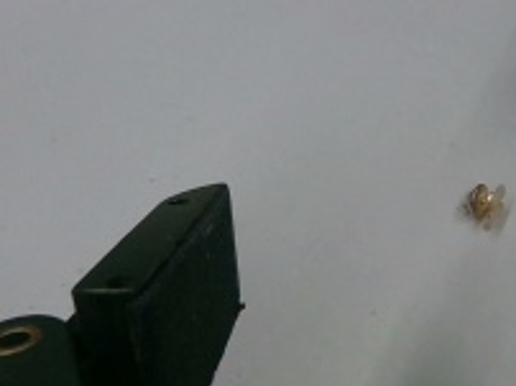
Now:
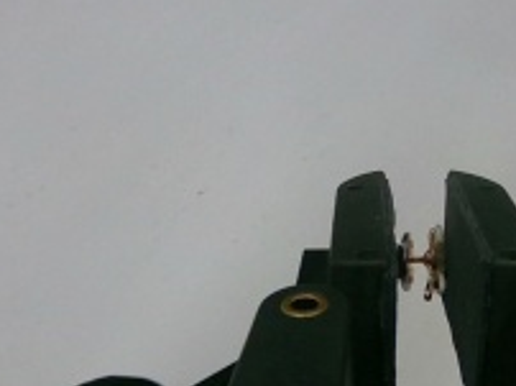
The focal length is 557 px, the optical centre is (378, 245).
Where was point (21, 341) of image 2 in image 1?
out of view
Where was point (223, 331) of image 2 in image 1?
out of view
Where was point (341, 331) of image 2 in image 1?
on the gripper
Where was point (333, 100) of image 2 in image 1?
[202, 95]
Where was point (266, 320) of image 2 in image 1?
on the gripper
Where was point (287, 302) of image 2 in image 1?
on the gripper
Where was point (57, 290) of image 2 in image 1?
out of view
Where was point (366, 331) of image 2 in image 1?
on the gripper
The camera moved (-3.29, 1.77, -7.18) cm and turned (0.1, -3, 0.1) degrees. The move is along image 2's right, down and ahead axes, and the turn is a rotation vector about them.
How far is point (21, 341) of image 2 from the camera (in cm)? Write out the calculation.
Same point in image 1: out of view, so can't triangulate
Depth by eye ≈ 21.1 cm
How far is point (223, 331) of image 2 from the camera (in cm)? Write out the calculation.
Same point in image 1: out of view, so can't triangulate
Depth by eye ≈ 21.4 cm
